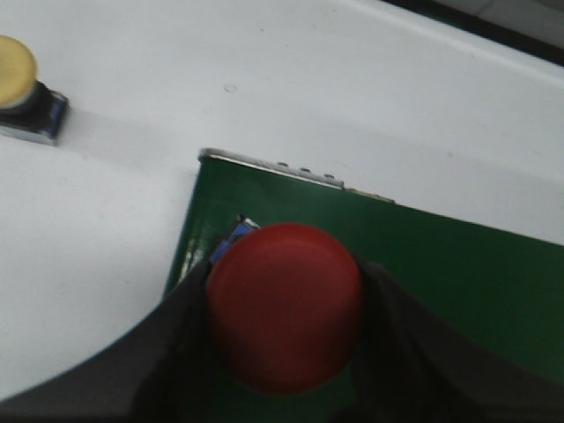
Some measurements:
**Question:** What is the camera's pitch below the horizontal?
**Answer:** About 73°

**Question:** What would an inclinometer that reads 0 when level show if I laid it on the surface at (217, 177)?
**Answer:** About 8°

